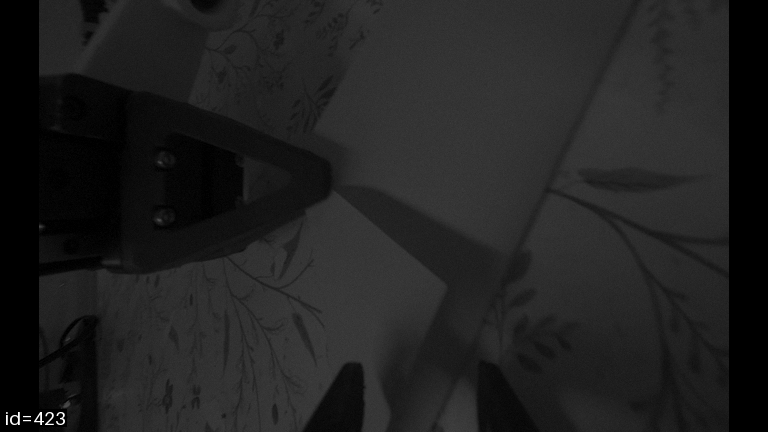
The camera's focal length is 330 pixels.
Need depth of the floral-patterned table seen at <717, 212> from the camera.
7.0 centimetres

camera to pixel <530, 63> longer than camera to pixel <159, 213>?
Nope

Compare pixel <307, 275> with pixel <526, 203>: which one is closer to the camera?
Pixel <526, 203>

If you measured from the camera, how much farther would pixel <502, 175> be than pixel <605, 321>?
2.3 centimetres

